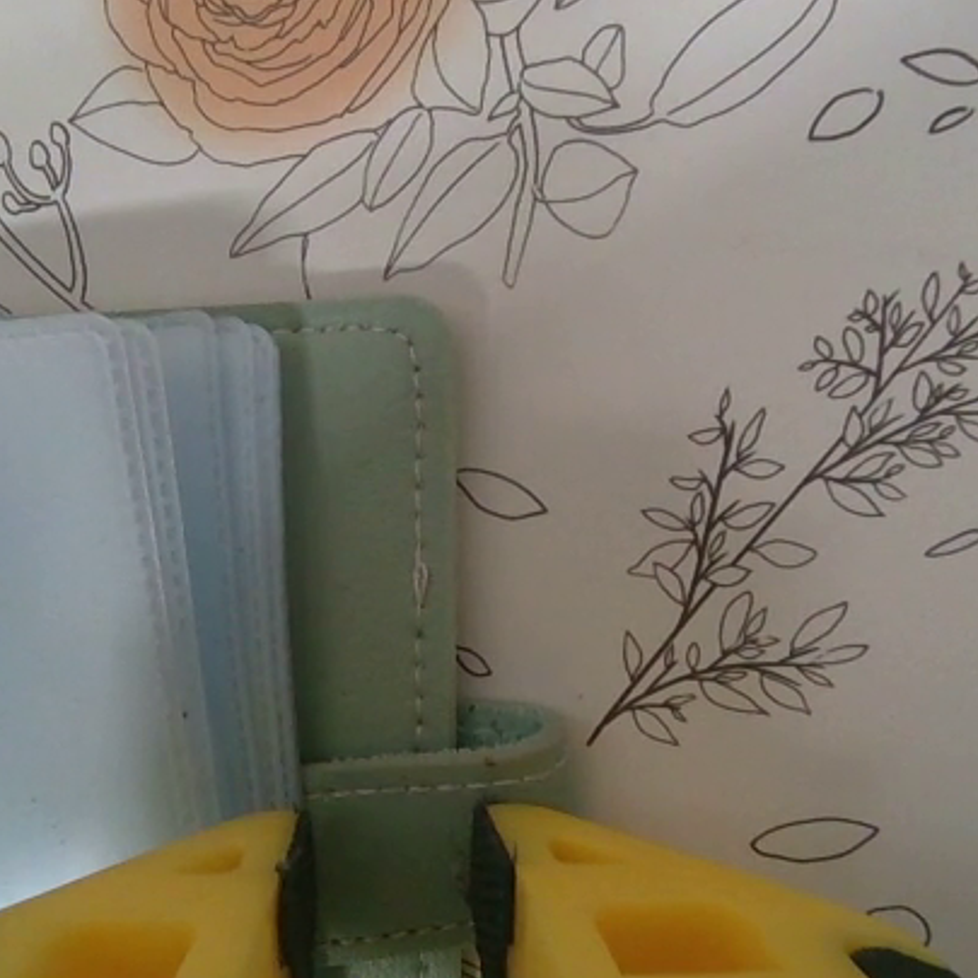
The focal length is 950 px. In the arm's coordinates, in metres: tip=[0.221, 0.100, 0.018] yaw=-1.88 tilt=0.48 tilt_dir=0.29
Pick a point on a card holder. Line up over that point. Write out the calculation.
Card holder: pixel (356, 517)
Spot straight below the gripper: (398, 850)
Gap right in the image ≈ -0.004 m
Gap up in the image ≈ 0.032 m
Image right, in the arm's axes = (cos(yaw), sin(yaw)) = (cos(-1.88), sin(-1.88)) = (-0.304, -0.953)
Image up, in the arm's axes = (-sin(yaw), cos(yaw)) = (0.953, -0.304)
Move = gap right × image right + gap up × image up = -0.004 × (-0.304, -0.953) + 0.032 × (0.953, -0.304) = (0.032, -0.006) m
Goal = tip + move = (0.221, 0.100) + (0.032, -0.006) = (0.253, 0.094) m
Distance to move = √(0.032² + (-0.006)²) = 0.033 m
Already lined up (within 0.02 m)? 0.033 ≥ 0.02, so no
